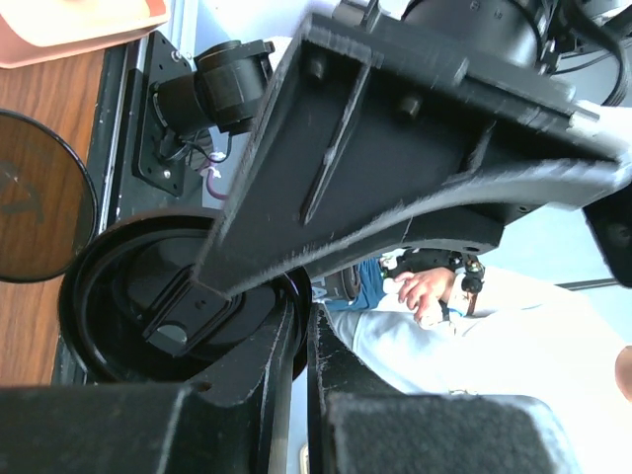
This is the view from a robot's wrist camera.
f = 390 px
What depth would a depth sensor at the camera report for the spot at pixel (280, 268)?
11.4 cm
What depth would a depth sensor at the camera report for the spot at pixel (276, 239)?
11.4 cm
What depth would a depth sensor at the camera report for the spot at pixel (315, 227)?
11.4 cm
